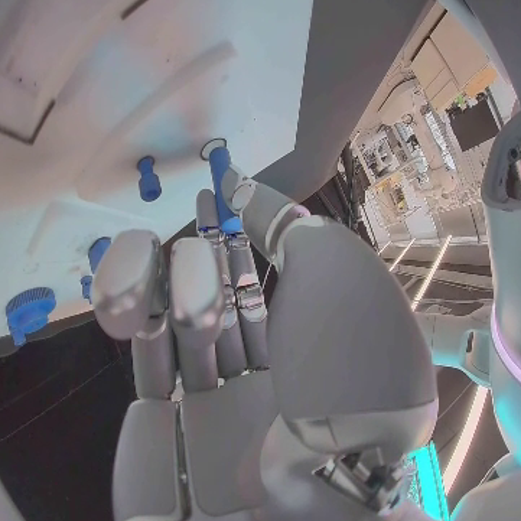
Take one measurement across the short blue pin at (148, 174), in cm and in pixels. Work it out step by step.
Real size ≈ 2.3 cm
Edges: (147, 156), (151, 201)
Size in pixels = √((151 − 147)² + (201 − 156)²) = 45 px
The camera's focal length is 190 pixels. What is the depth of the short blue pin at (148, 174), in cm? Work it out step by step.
Distance from the camera = focal length × real size ÷ size in pixels = 190 × 2.3 ÷ 45 = 9.7 cm
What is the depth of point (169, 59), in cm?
6.0
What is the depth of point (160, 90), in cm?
6.9
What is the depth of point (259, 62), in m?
0.094
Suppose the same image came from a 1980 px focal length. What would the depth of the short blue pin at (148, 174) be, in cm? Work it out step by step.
Distance from the camera = focal length × real size ÷ size in pixels = 1980 × 2.3 ÷ 45 = 101.2 cm
